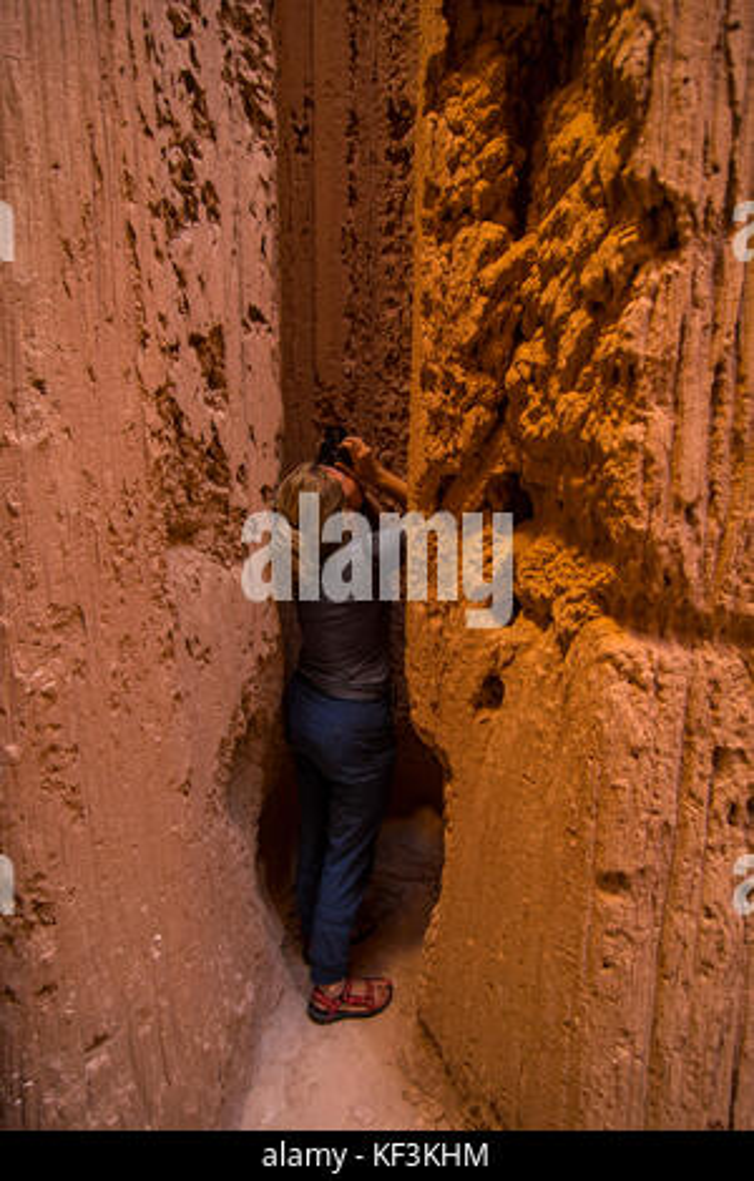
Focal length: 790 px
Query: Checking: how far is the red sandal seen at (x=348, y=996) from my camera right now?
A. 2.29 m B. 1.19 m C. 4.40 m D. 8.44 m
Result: A. 2.29 m
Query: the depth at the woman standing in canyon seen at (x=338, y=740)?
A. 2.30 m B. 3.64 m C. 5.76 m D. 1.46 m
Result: A. 2.30 m
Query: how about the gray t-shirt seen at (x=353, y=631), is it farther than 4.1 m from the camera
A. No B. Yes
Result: A. No
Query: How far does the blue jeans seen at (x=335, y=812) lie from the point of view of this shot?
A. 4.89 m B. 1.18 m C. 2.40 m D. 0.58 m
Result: C. 2.40 m
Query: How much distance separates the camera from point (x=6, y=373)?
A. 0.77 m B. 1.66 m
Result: B. 1.66 m
